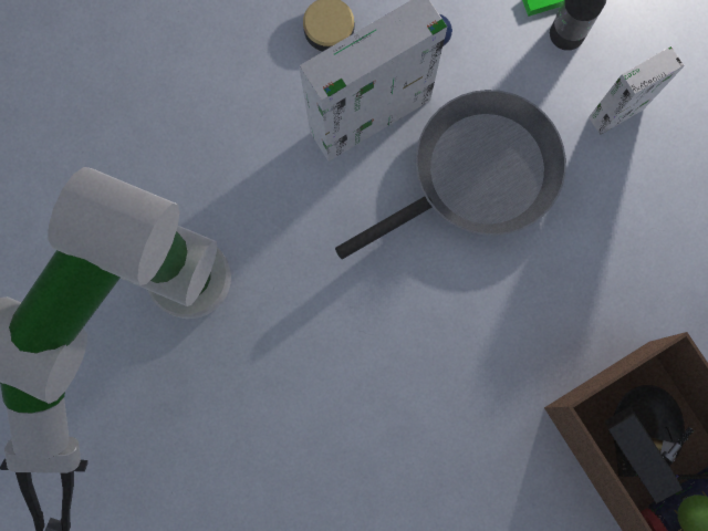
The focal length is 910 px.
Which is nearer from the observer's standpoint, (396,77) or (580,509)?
(396,77)

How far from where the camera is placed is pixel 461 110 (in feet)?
4.905

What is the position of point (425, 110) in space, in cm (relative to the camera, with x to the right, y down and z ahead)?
(11.8, -25.8, 151.7)

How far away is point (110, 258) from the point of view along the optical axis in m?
0.991

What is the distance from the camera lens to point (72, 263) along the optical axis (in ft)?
3.359

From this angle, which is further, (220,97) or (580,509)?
(220,97)

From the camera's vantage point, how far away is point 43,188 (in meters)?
1.498

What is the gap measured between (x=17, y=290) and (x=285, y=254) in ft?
1.430

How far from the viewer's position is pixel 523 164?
149.7cm

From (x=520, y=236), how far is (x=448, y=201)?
12.9cm

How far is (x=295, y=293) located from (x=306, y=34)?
428mm

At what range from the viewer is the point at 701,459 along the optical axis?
4.659ft

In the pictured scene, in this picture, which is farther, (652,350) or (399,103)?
(399,103)

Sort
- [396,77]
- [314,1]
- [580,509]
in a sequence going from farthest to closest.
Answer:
[314,1] > [580,509] > [396,77]

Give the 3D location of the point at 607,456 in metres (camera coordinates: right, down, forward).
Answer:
(0.395, 0.297, 1.421)

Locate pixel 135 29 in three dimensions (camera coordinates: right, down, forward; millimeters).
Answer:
(-369, -399, 1543)

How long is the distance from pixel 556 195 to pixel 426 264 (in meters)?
0.234

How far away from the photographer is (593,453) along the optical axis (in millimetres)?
1286

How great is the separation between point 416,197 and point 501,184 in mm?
141

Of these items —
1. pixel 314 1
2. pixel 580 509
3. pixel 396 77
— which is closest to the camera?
pixel 396 77

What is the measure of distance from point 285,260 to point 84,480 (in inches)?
18.29

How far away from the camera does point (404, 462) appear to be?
142.4 cm

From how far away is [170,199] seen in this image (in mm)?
1494
